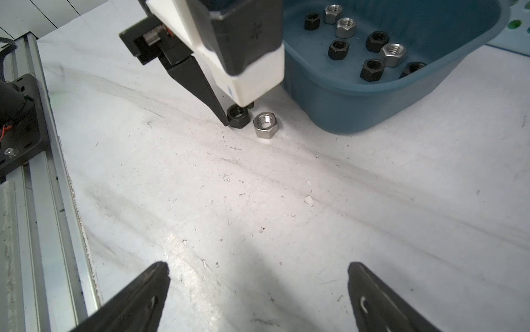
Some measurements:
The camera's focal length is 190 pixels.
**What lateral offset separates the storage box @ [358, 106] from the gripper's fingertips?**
My estimate is 76 millimetres right.

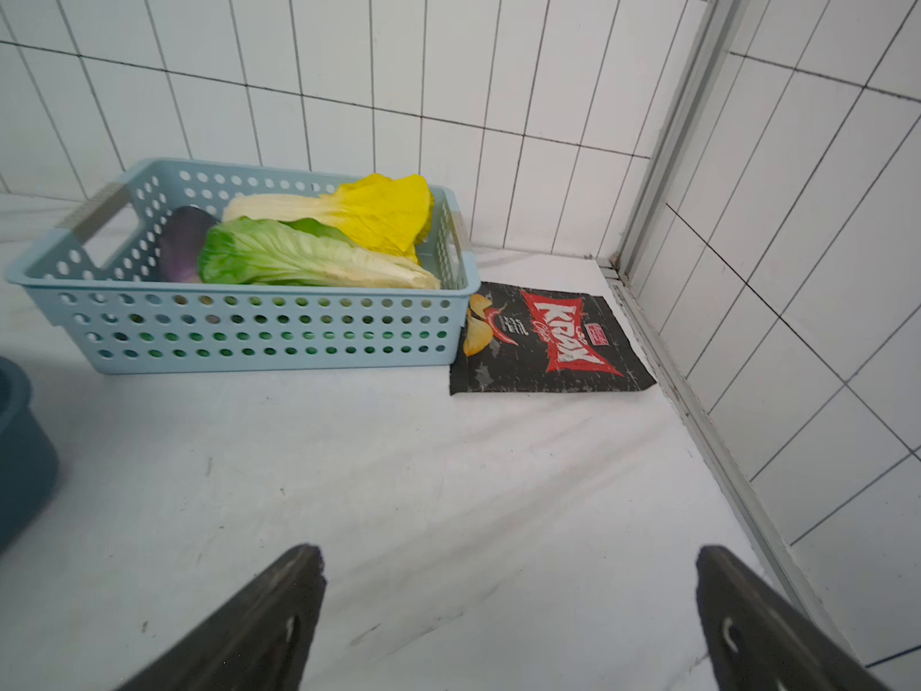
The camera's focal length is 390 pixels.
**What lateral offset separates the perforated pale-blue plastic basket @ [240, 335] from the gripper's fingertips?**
My estimate is 204 millimetres left.

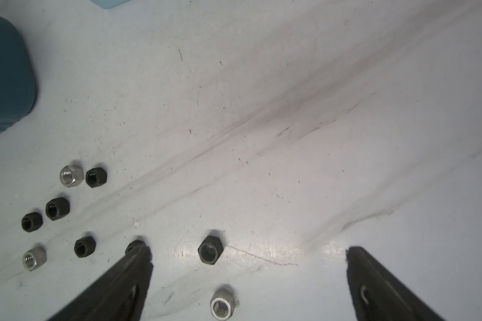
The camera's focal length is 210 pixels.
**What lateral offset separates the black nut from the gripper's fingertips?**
My estimate is 44 millimetres left.

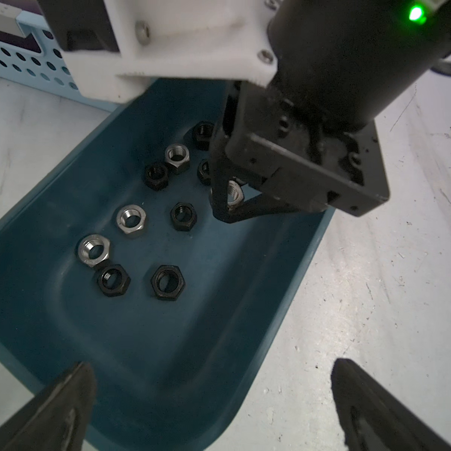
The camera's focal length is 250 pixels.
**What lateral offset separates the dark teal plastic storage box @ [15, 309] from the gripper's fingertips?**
My estimate is 110 millimetres left.

